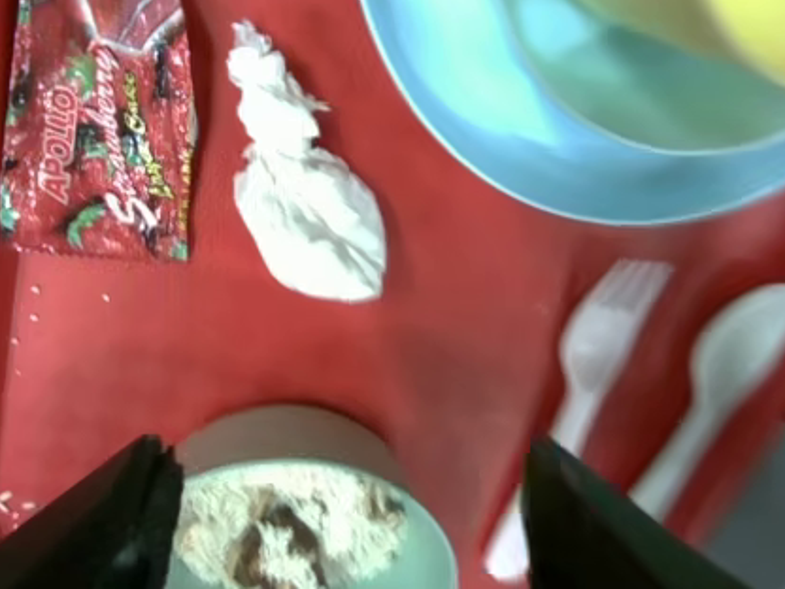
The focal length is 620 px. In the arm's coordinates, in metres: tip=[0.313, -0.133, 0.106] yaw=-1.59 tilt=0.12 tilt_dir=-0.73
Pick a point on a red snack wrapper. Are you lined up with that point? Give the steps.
Red snack wrapper: pixel (99, 116)
Where the gripper would land: (325, 262)
Error right in the picture ~ -0.068 m
Error up in the picture ~ 0.037 m
Picture right, in the arm's axes = (cos(yaw), sin(yaw)) = (cos(-1.59), sin(-1.59)) = (-0.019, -1.000)
Picture up, in the arm's axes = (-sin(yaw), cos(yaw)) = (1.000, -0.019)
Move = error right * picture right + error up * picture up = -0.068 * (-0.019, -1.000) + 0.037 * (1.000, -0.019) = (0.038, 0.067) m
Goal = tip + move = (0.313, -0.133) + (0.038, 0.067) = (0.351, -0.066) m
Length of the move = sqrt(0.038**2 + 0.067**2) = 0.077 m
Lined up (within 0.02 m)? 0.077 >= 0.02, so no
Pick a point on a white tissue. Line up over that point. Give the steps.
White tissue: pixel (304, 202)
Where the gripper would land: (325, 262)
Error right in the picture ~ -0.005 m
Error up in the picture ~ 0.014 m
Picture right, in the arm's axes = (cos(yaw), sin(yaw)) = (cos(-1.59), sin(-1.59)) = (-0.019, -1.000)
Picture up, in the arm's axes = (-sin(yaw), cos(yaw)) = (1.000, -0.019)
Move = error right * picture right + error up * picture up = -0.005 * (-0.019, -1.000) + 0.014 * (1.000, -0.019) = (0.014, 0.005) m
Goal = tip + move = (0.313, -0.133) + (0.014, 0.005) = (0.327, -0.128) m
Length of the move = sqrt(0.014**2 + 0.005**2) = 0.015 m
Lined up before moving (within 0.02 m)? 0.015 < 0.02, so yes
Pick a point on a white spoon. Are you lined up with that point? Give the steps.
White spoon: pixel (746, 340)
Where the gripper would land: (325, 262)
Error right in the picture ~ 0.157 m
Error up in the picture ~ -0.045 m
Picture right, in the arm's axes = (cos(yaw), sin(yaw)) = (cos(-1.59), sin(-1.59)) = (-0.019, -1.000)
Picture up, in the arm's axes = (-sin(yaw), cos(yaw)) = (1.000, -0.019)
Move = error right * picture right + error up * picture up = 0.157 * (-0.019, -1.000) + (-0.045) * (1.000, -0.019) = (-0.048, -0.156) m
Goal = tip + move = (0.313, -0.133) + (-0.048, -0.156) = (0.265, -0.289) m
Length of the move = sqrt((-0.048)**2 + (-0.156)**2) = 0.163 m
Lined up (within 0.02 m)? 0.163 >= 0.02, so no
